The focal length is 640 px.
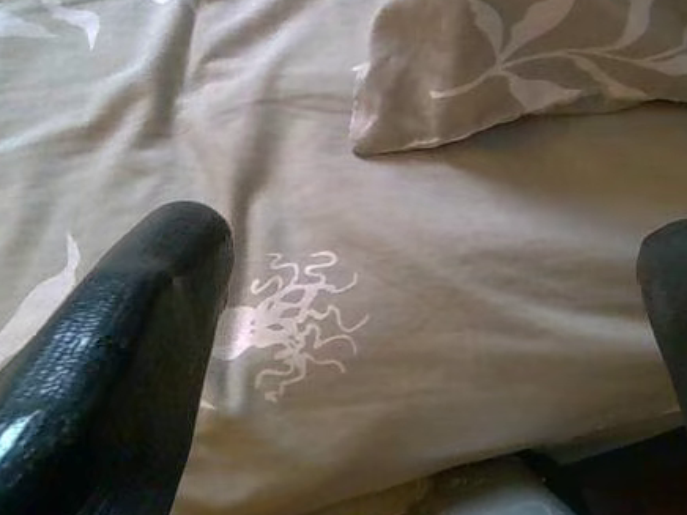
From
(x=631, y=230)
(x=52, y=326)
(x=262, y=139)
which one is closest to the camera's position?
(x=52, y=326)

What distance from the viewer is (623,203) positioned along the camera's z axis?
0.856 ft

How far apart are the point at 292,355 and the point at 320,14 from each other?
17.9 centimetres

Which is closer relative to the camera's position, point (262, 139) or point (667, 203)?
point (667, 203)

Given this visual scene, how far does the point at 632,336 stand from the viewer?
25.7cm

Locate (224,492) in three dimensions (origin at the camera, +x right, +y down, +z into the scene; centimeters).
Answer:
(-4.9, 9.7, 27.3)

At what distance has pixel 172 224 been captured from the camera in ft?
0.293

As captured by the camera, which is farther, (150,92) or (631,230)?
(150,92)

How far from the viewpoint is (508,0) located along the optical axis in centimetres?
23.3

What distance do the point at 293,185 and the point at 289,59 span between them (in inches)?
2.87

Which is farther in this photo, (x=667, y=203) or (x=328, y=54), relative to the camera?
(x=328, y=54)

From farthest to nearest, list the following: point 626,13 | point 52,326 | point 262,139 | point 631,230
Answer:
point 262,139 > point 631,230 > point 626,13 > point 52,326

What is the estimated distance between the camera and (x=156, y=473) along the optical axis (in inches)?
2.99

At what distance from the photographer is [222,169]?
0.974 ft

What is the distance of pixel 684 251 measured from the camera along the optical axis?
0.285 ft

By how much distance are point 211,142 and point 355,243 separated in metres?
0.089

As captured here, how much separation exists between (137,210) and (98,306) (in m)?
0.236

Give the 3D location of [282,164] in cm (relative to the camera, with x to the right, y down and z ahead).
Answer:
(-2.9, -4.4, 29.3)

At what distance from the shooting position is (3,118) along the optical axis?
32.0cm

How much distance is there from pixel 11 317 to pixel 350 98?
17.8 cm

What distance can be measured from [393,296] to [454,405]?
0.052m

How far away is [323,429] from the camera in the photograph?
26.7cm

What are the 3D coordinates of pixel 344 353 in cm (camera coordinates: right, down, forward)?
(0.0, 3.9, 26.5)
